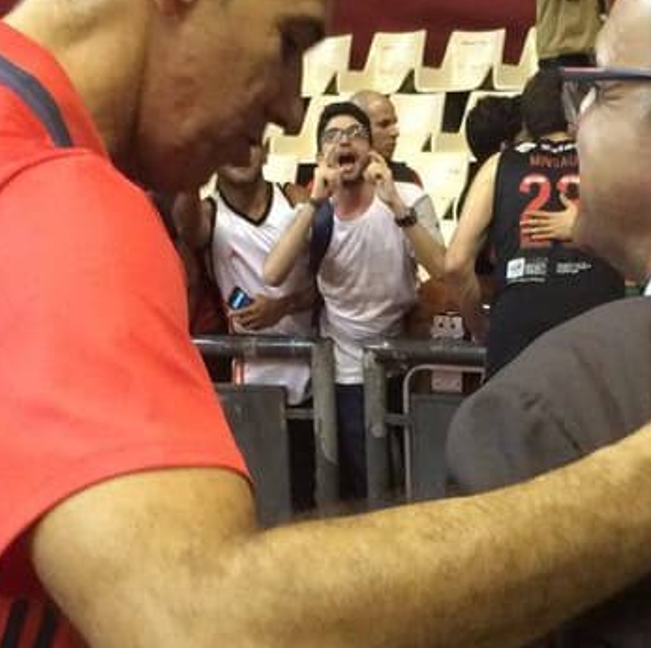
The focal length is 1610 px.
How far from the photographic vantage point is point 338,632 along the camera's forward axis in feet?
3.14

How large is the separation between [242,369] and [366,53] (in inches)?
210

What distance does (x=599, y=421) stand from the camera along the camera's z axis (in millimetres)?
1086

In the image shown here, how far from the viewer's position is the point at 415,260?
548 cm

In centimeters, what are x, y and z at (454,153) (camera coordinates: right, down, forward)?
(74, -97, 915)

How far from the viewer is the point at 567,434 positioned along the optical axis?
108 cm

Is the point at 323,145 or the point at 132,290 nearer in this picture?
the point at 132,290

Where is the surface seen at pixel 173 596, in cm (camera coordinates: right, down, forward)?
(-9, 16, 94)

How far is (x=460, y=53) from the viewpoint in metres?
9.87

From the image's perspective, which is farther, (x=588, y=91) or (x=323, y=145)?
(x=323, y=145)

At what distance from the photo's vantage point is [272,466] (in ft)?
17.4

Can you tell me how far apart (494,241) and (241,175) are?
121 centimetres

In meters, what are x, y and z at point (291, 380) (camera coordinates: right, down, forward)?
(-0.11, 0.19, 5.46)

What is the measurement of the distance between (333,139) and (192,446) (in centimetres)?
429

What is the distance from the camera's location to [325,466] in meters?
5.30

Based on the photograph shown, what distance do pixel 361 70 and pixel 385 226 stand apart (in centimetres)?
528

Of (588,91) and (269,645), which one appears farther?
(588,91)

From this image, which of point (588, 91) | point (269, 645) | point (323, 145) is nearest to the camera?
point (269, 645)

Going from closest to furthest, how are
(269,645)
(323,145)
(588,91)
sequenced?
(269,645) → (588,91) → (323,145)

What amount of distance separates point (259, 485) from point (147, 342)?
4273 mm

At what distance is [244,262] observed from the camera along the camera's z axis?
218 inches

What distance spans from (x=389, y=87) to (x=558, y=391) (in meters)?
9.08

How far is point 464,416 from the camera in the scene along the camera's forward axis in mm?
1115
